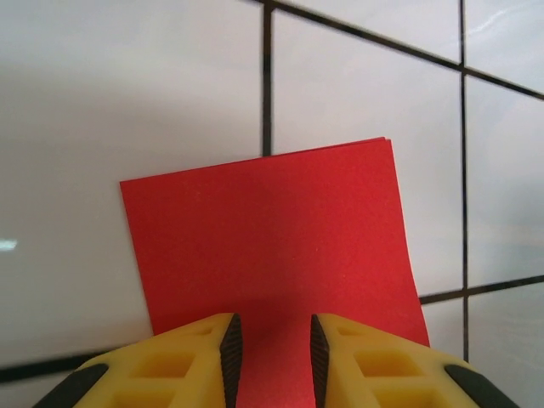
[request] Tell me the distance between the surface at (235, 245) and the surface at (107, 42).
[reply] Around 6.1cm.
[request] Tell me the distance between the surface at (161, 28) and the surface at (214, 234).
[reply] Around 5.6cm.
[request] Tell me the distance between the surface at (499, 252) and the surface at (124, 30).
[reply] Around 18.0cm.
[request] From the viewpoint of this shot, is the surface at (54, 118) under 4cm away? (Y/N)
[reply] N
[request] Tell me the distance from the viewpoint to the surface at (107, 42).
[reply] Looks like 8.1cm.
